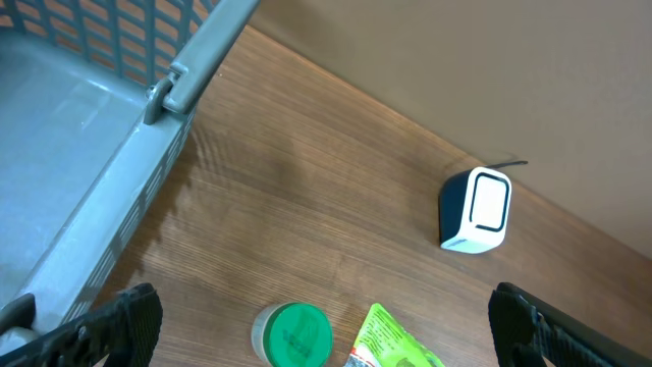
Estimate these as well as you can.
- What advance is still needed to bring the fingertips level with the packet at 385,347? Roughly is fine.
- About 0.21 meters
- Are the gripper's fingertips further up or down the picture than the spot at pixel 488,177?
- Down
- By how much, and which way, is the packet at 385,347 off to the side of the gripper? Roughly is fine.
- 0.07 meters right
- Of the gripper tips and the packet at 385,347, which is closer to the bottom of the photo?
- The packet at 385,347
